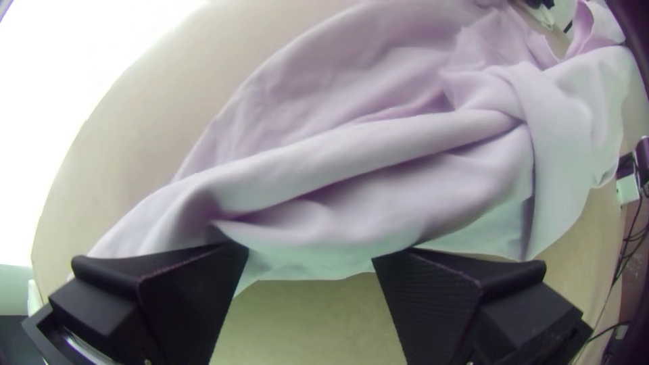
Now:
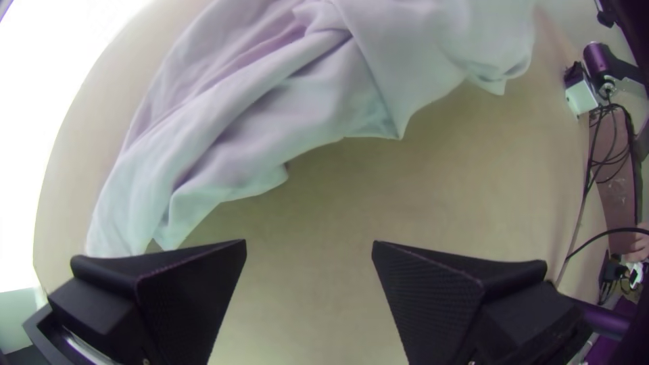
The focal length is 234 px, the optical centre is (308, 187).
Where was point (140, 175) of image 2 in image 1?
hidden
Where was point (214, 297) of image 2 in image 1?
on the gripper
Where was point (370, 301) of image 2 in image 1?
out of view
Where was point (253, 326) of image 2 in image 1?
out of view
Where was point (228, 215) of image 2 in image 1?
[315, 323]
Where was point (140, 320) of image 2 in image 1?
on the gripper
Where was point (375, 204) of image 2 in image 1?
hidden
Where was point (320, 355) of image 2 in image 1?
out of view
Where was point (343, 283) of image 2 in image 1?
out of view
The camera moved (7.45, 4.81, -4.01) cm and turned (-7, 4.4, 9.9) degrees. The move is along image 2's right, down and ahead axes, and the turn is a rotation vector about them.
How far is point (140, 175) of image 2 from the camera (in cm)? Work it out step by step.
Match in image 1: hidden, so can't triangulate
Depth by eye ~ 13.6 cm
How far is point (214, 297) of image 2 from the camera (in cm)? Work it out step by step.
Match in image 1: it moves with the camera, so can't triangulate
Depth by eye ~ 7.7 cm
